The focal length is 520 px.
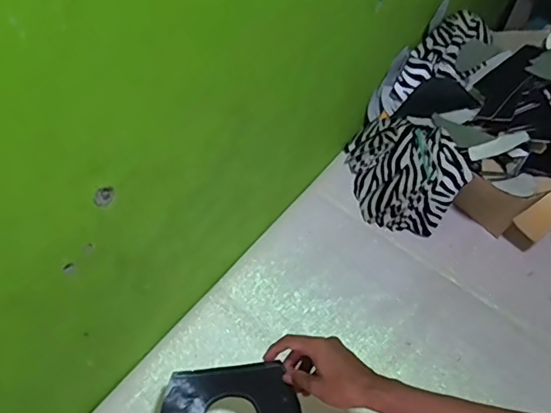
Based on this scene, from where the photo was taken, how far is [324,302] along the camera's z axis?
2.584 ft

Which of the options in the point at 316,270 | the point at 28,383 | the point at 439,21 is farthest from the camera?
the point at 439,21

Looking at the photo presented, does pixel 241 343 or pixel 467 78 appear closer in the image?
pixel 241 343

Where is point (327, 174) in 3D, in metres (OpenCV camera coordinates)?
(0.091, -0.052, 0.916)

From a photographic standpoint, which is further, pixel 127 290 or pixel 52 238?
pixel 127 290

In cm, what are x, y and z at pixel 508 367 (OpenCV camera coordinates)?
(34.4, 23.8, 73.1)

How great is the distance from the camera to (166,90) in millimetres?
446

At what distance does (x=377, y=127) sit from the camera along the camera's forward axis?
905 mm

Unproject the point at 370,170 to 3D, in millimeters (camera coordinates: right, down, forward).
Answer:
(158, -56, 874)

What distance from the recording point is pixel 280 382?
62.8 cm

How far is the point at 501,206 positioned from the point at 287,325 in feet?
1.200

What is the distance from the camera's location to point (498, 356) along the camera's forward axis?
2.430 ft

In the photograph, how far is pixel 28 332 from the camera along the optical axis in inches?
19.76

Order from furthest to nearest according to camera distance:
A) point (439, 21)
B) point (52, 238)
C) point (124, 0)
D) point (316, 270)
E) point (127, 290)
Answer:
1. point (439, 21)
2. point (316, 270)
3. point (127, 290)
4. point (52, 238)
5. point (124, 0)

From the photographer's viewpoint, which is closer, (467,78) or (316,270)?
(316,270)

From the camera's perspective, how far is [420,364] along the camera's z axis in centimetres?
72.4

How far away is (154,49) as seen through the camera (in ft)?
1.368

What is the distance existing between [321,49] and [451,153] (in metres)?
0.259

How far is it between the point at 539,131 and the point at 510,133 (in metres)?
0.043

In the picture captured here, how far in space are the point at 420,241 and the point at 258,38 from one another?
44.3cm

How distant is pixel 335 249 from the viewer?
2.743 ft

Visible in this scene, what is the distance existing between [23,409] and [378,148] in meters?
0.626
